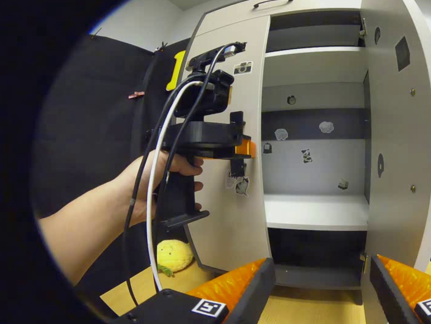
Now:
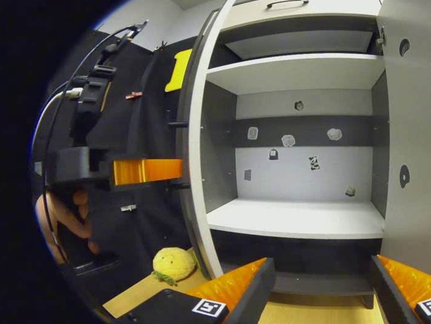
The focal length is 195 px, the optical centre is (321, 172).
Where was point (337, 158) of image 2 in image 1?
[329, 150]
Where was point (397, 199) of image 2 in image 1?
[376, 189]
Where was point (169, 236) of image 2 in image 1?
[170, 229]
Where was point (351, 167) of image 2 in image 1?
[344, 160]
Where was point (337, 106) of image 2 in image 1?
[328, 99]
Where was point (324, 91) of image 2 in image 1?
[315, 85]
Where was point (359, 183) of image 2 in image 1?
[352, 176]
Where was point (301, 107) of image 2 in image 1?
[294, 101]
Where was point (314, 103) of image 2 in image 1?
[306, 97]
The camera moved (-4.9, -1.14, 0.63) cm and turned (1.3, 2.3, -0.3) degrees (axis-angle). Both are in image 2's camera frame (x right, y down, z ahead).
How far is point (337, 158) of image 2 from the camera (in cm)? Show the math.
Same point in image 1: (329, 150)
Lens distortion: small
With the camera's turn undone = (329, 150) rotated by (-1.3, -2.3, 0.3) degrees = (321, 155)
Parallax in x = 321 - 337 = -16 px
Pixels from centre = 321 - 321 = 0 px
Depth = (focal length * move right - pixels from centre * move ahead) / parallax = (195 * (-4.9) - 0 * 0.63) / (-16) = (-955.5 - 0) / (-16) = -955.5 / (-16) = 59.7 cm
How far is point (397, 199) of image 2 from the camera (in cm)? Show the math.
Same point in image 1: (376, 189)
Lens distortion: too large to triangulate
Depth by eye: about 31.0 cm
